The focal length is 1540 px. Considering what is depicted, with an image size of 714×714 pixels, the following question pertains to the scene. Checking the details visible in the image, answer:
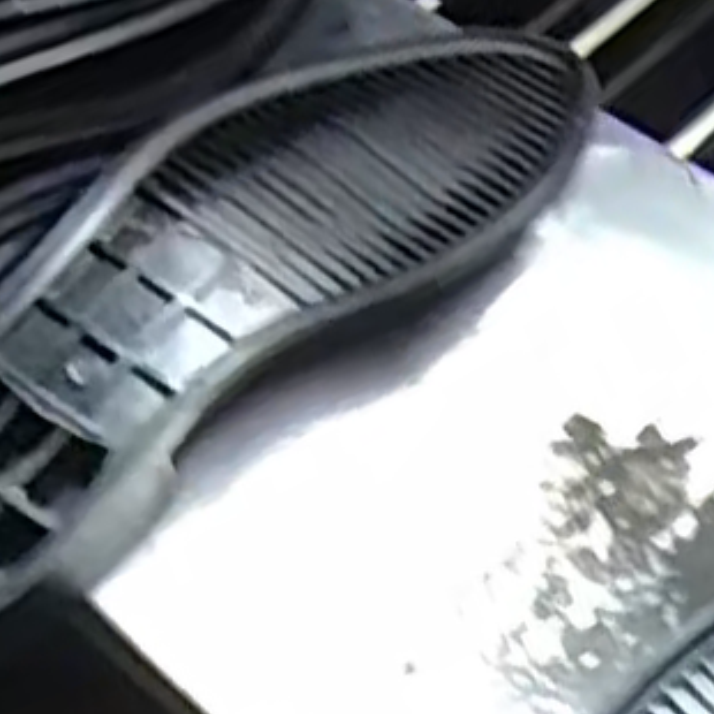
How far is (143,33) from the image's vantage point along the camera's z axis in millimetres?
463

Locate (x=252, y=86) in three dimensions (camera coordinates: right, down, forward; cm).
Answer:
(-3.3, -8.7, 49.9)

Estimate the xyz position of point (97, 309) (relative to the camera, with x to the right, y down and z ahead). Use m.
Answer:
(-0.075, -0.014, 0.453)

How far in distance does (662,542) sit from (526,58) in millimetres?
195

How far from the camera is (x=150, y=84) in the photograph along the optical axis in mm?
481

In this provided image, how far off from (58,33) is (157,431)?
11.8 centimetres

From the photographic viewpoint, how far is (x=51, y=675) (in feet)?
3.718

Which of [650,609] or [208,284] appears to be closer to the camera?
[650,609]

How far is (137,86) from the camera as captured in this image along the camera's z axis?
0.477m

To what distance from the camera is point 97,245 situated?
0.461 meters

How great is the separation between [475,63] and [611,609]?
21.0 cm

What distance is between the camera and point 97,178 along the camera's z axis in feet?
1.601

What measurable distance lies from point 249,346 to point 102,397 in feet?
0.146

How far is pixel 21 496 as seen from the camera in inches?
17.03

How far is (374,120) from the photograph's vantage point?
51.0cm

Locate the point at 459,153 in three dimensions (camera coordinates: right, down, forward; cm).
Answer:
(3.4, -6.8, 51.4)

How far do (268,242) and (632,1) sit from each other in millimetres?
227

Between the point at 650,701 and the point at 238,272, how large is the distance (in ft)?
0.570

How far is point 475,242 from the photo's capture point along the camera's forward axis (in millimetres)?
475
